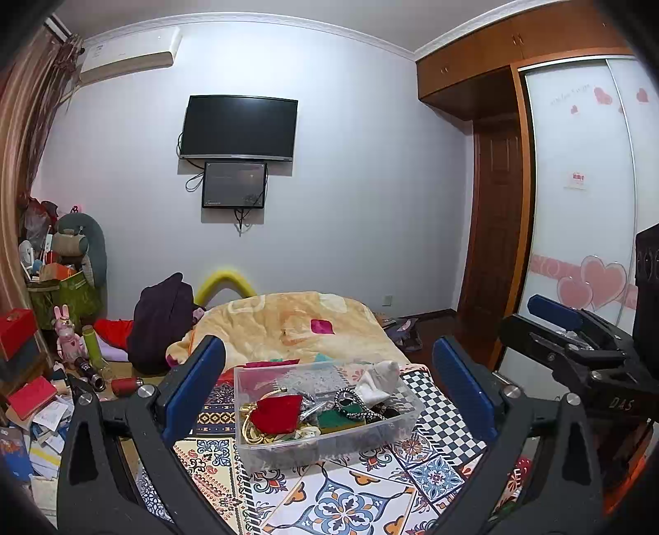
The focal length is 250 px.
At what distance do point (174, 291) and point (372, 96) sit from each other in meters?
1.908

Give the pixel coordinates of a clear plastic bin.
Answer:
(247,412)

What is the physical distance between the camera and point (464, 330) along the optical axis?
2129mm

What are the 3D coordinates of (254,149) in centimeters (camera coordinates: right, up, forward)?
(-47.2, 72.9, 141.5)

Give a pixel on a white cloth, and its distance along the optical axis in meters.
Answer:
(381, 381), 0.342 meters

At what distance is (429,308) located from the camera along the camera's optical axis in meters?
2.359

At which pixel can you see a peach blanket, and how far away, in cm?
[288,325], 88.9 cm

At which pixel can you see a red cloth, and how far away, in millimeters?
(276, 414), 282 millimeters

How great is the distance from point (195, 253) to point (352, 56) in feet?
6.346

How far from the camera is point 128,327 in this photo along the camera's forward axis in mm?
819

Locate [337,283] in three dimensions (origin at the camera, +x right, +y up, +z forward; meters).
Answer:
(0.057, -0.132, 1.917)

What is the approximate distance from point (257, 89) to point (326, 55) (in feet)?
2.079

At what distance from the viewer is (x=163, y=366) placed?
0.700m

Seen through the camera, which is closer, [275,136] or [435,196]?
[275,136]

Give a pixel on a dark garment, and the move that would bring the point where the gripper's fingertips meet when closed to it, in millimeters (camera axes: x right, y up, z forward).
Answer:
[161,321], offset (-613, -168, 627)

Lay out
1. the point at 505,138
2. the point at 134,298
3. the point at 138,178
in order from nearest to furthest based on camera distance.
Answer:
the point at 138,178, the point at 134,298, the point at 505,138

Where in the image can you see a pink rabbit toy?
[66,333]

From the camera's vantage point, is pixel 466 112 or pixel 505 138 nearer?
pixel 505 138

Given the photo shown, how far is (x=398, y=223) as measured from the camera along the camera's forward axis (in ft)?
6.547

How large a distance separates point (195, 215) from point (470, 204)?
7.866 feet

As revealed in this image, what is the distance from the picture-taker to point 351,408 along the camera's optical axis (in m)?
0.317

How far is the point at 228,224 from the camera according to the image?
60.46 inches

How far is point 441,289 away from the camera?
2.358 m
